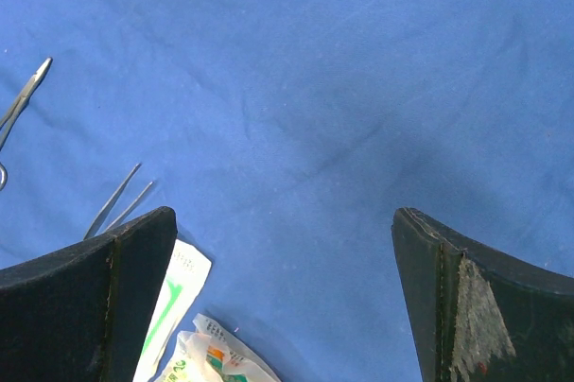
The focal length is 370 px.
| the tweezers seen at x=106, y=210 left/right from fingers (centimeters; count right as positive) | -15 |
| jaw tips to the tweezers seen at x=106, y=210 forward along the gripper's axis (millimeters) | 89 |
